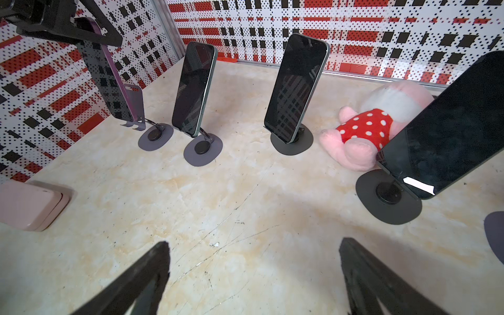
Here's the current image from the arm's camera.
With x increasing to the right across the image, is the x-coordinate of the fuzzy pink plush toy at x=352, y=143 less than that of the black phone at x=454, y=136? yes
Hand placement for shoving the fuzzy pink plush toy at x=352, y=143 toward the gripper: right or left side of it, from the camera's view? right
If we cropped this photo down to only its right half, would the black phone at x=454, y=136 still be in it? yes
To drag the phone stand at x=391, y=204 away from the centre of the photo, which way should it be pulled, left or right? right
